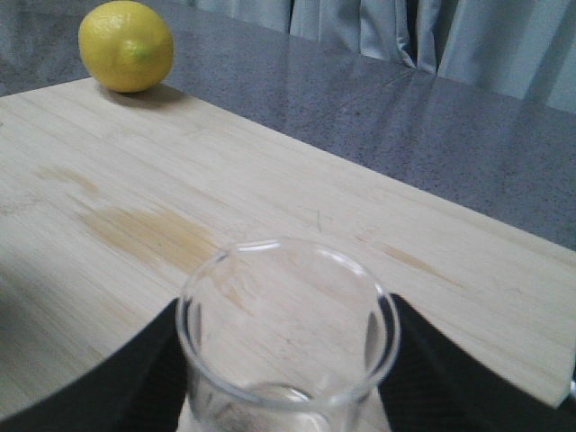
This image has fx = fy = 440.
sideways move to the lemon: 10.9cm left
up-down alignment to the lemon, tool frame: 7.1cm up
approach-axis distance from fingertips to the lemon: 22.1cm
